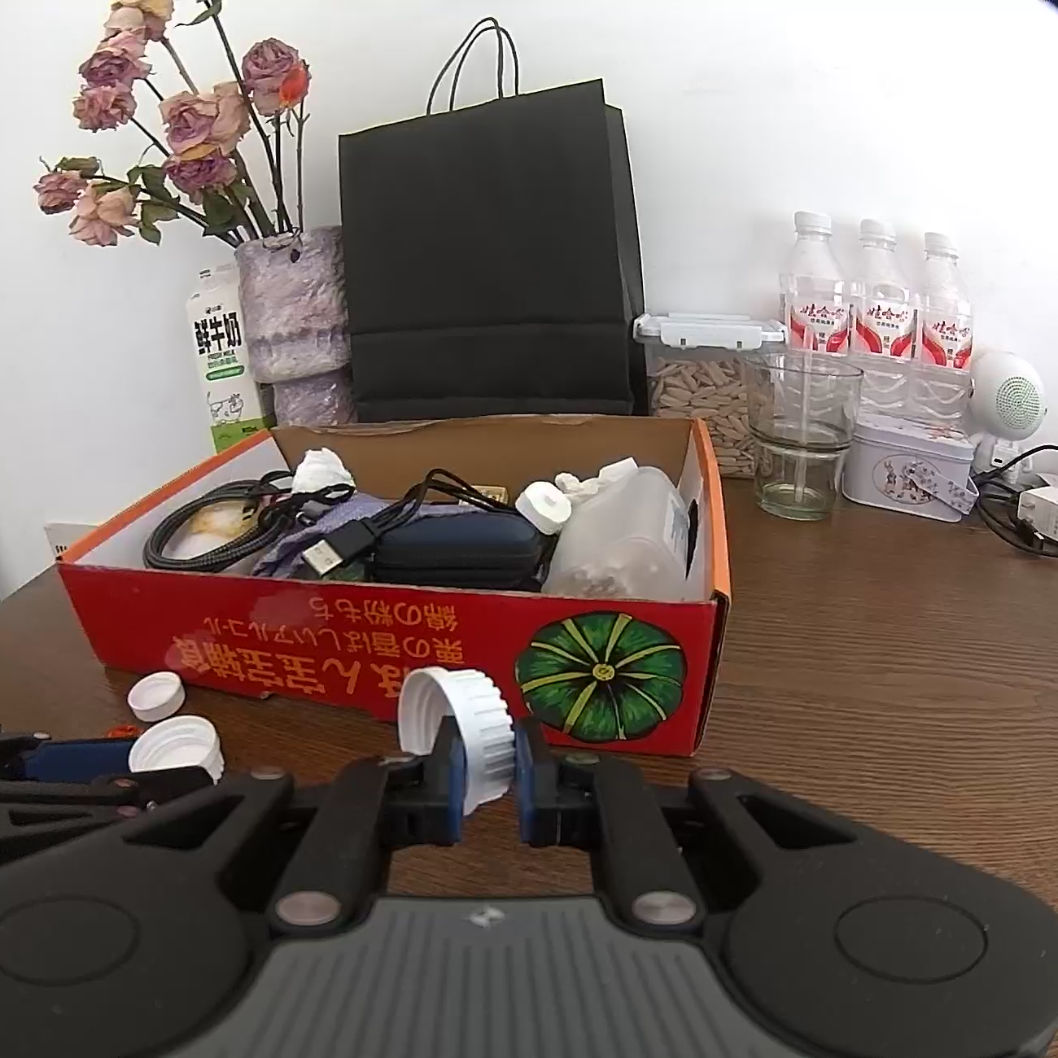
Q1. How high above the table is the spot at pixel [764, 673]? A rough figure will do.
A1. It's 0 centimetres up.

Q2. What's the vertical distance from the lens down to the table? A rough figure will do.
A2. It's 17 centimetres up.

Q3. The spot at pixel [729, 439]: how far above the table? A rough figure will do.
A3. It's 3 centimetres up.

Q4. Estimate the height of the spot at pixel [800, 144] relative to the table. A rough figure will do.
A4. Its height is 30 centimetres.

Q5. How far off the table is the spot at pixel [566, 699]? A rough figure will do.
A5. Its height is 3 centimetres.

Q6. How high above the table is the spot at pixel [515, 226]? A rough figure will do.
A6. It's 21 centimetres up.

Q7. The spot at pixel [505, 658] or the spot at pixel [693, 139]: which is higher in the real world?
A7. The spot at pixel [693, 139] is higher.

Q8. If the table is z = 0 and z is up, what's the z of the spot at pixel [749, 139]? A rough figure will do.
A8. It's 30 centimetres up.

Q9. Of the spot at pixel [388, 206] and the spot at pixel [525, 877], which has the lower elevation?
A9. It's the spot at pixel [525, 877].

